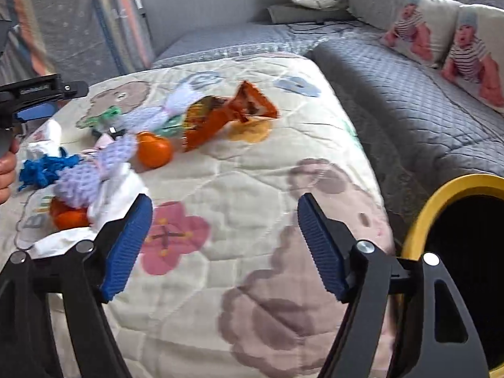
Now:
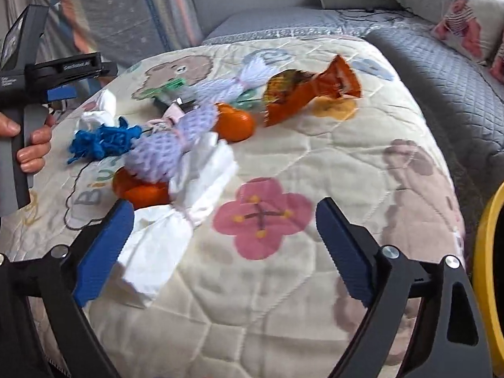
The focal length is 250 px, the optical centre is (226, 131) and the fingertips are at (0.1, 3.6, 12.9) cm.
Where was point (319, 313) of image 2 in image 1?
[205, 324]
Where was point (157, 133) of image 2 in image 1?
[79, 165]
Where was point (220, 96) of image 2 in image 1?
[144, 125]
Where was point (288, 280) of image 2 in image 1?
[182, 294]
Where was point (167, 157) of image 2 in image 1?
[86, 186]
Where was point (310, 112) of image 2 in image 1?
[225, 136]
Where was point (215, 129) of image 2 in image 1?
[135, 157]
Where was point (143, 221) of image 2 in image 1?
[64, 240]
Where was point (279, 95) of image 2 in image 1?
[197, 121]
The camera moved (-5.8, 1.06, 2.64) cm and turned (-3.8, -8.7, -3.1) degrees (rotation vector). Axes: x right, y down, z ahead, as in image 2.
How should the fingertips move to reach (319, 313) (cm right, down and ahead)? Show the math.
Same point in image 1: (205, 324)
Lens distortion: too large to triangulate
Depth ≈ 11.7 cm
Right of the camera ≈ 5.8 cm
Down from the camera ≈ 11.4 cm
Offset = (right, down, depth) - fingertips = (5.8, 11.4, 11.7) - (0.1, 3.6, 12.9) = (5.7, 7.8, -1.2) cm
Would closing now pinch that exact spot? no
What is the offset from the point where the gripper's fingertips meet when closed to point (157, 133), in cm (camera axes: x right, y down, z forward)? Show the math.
Same point in image 1: (79, 165)
Lens distortion: too large to triangulate
Depth ≈ 23.8 cm
Right of the camera = (x - centre x) * depth / focal length = (157 - 226) * 23.8 / 250 = -6.6 cm
Down from the camera = (y - centre y) * depth / focal length = (133 - 131) * 23.8 / 250 = 0.2 cm
Offset = (right, down, depth) - fingertips = (-6.6, 0.2, 23.8) - (0.1, 3.6, 12.9) = (-6.7, -3.4, 10.9) cm
Would closing now pinch that exact spot? no
